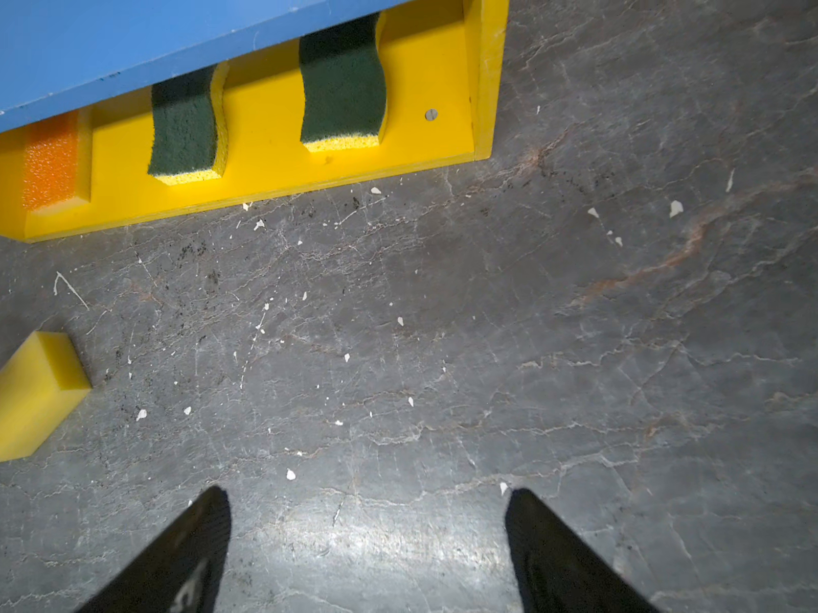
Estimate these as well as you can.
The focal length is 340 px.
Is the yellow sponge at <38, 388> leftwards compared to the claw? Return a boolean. true
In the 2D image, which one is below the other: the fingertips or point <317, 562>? In the 2D image, point <317, 562> is below the fingertips.
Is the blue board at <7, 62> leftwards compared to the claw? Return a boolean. true
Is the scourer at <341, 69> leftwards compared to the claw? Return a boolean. true
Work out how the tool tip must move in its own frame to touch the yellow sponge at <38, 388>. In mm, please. Shift 308mm left, 122mm down and 198mm forward.
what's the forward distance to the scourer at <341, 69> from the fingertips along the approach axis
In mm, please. 261mm along the approach axis.
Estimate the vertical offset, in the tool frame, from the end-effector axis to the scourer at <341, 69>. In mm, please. Move 123mm up.
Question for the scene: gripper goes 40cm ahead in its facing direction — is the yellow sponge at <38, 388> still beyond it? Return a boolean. false
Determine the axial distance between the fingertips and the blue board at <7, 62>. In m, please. About 0.193m.
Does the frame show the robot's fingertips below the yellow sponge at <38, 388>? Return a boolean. True.
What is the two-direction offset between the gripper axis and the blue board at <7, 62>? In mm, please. It's 219mm left and 119mm up.
